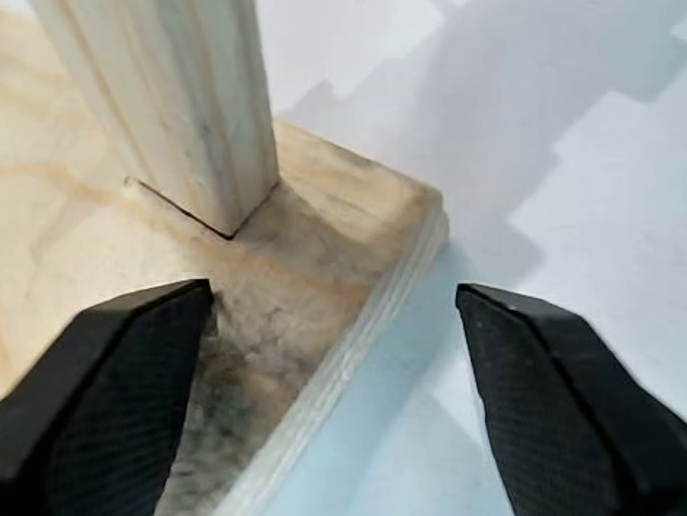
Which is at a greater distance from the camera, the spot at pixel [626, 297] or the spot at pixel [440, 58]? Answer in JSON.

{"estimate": "spot at pixel [440, 58]"}

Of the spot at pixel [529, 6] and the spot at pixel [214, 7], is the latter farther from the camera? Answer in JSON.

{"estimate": false}

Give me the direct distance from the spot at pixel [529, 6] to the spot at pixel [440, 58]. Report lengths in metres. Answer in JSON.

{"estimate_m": 0.036}

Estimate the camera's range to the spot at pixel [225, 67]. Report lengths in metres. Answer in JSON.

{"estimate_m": 0.075}

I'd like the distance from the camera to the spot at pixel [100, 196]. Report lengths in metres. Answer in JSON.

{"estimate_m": 0.119}

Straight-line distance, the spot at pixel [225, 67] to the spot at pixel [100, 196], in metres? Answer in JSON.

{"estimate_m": 0.066}

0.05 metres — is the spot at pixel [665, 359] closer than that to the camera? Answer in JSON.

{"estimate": false}

